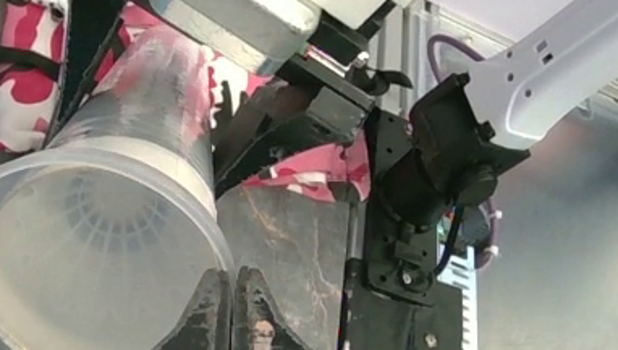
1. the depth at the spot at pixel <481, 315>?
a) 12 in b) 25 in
b
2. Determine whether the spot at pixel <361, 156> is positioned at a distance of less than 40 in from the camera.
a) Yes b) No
a
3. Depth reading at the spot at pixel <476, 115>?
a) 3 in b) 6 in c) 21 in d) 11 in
c
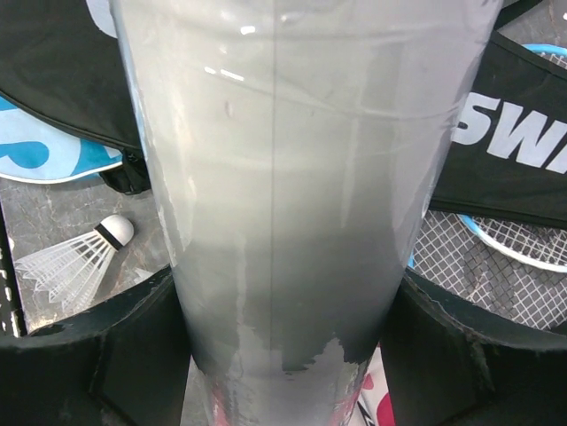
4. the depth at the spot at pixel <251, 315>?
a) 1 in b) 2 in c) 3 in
c
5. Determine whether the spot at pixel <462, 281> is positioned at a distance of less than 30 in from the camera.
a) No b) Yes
b
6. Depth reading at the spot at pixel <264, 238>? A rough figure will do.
3 in
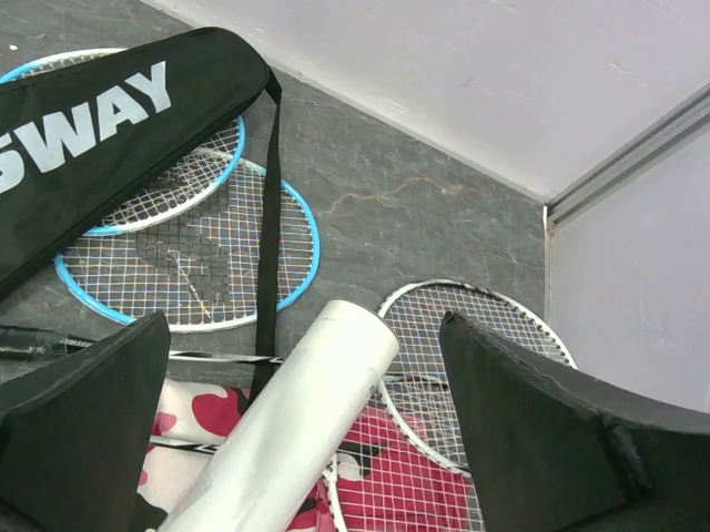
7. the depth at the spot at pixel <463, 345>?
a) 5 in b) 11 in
a
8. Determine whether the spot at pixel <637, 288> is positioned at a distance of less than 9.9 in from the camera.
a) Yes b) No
b
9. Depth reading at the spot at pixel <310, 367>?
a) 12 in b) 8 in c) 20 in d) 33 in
a
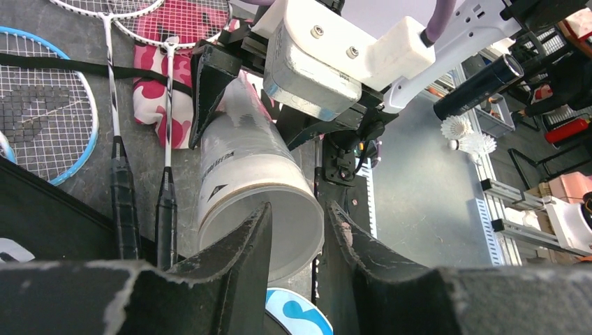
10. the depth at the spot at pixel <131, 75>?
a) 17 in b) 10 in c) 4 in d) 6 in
a
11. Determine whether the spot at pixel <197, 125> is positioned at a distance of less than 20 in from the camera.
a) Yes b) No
a
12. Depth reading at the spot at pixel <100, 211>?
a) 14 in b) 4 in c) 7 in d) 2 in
a
